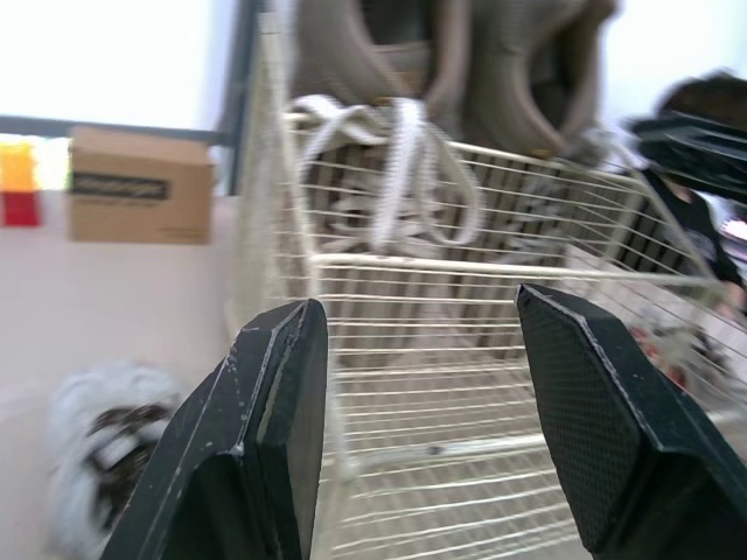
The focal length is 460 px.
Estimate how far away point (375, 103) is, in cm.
21.8
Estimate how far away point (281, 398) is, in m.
0.063
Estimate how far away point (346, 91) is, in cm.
22.2
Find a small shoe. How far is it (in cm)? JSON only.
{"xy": [93, 467], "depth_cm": 19.6}
